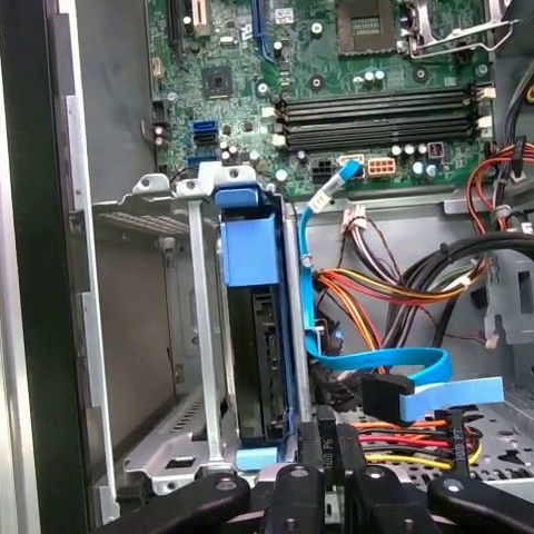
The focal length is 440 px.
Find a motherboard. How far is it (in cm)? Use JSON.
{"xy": [286, 88], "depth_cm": 31.7}
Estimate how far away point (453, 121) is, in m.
0.309
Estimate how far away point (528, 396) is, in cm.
29.3
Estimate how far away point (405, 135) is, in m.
0.309
